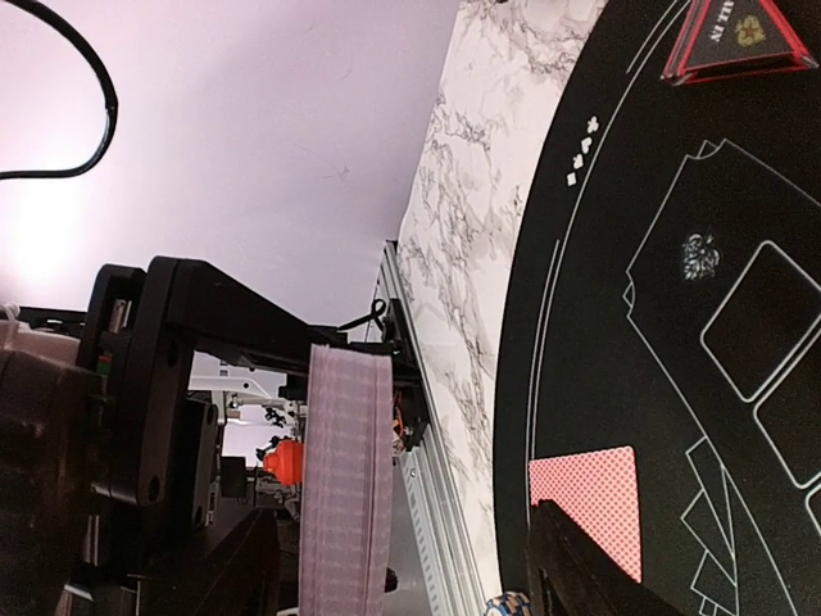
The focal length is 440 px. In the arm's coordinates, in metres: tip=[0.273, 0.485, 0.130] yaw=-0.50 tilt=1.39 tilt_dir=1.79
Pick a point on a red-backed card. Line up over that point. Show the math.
Red-backed card: at (594, 484)
Where the gripper would land: (710, 479)
Offset right in the image ≈ -0.069 m
Offset up in the image ≈ 0.002 m
Image right, in the arm's axes = (cos(yaw), sin(yaw)) = (cos(-0.50), sin(-0.50)) = (0.878, -0.479)
Image up, in the arm's axes = (-sin(yaw), cos(yaw)) = (0.479, 0.878)
Move = offset right * image right + offset up * image up = -0.069 * (0.878, -0.479) + 0.002 * (0.479, 0.878) = (-0.060, 0.035) m
Target = tip + move = (0.273, 0.485) + (-0.060, 0.035) = (0.213, 0.520) m
Distance to move = sqrt((-0.060)^2 + 0.035^2) = 0.069 m
Lined up before moving (within 0.02 m)? 0.069 >= 0.02, so no
